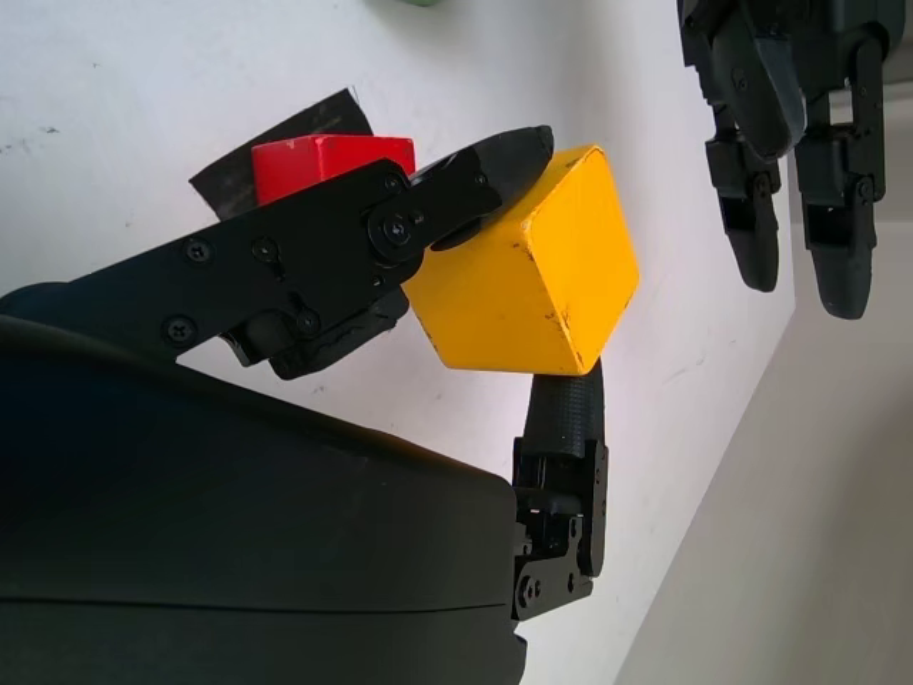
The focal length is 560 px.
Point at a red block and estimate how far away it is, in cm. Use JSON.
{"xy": [293, 164], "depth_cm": 20.1}
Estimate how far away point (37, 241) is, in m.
0.175
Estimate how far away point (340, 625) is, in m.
0.067
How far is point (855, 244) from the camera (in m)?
0.221
